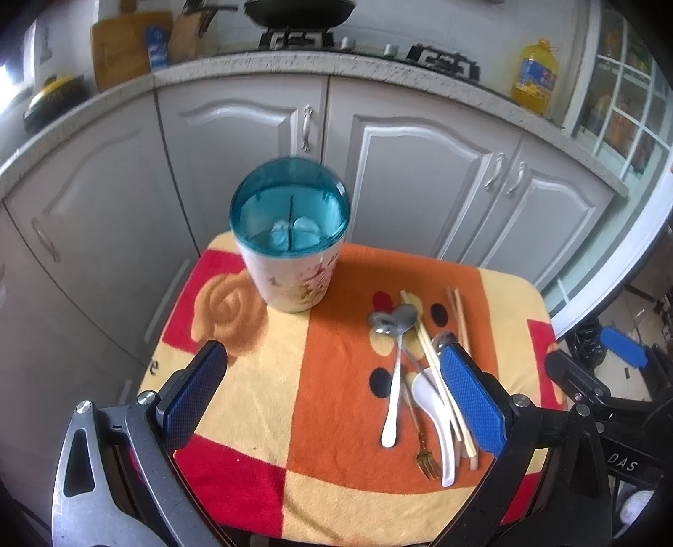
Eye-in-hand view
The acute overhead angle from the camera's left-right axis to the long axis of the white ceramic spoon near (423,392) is 76°.
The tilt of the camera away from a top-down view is 40°.
